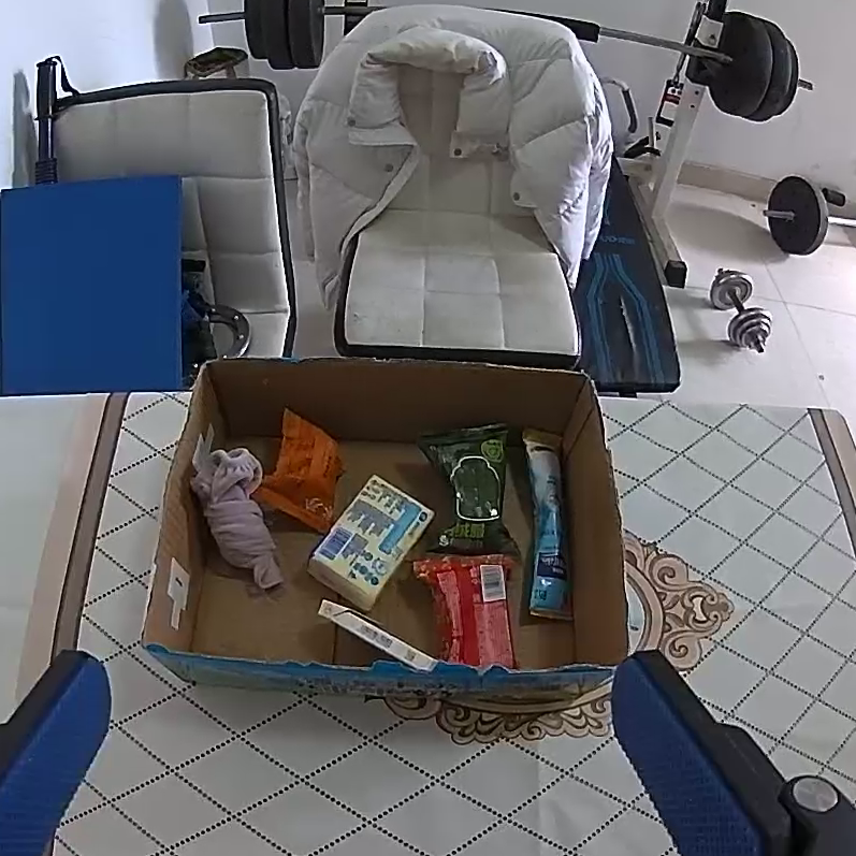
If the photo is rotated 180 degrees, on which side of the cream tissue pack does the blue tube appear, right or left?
left
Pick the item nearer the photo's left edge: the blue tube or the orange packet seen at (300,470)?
the orange packet
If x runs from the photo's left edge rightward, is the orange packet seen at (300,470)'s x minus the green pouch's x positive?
no
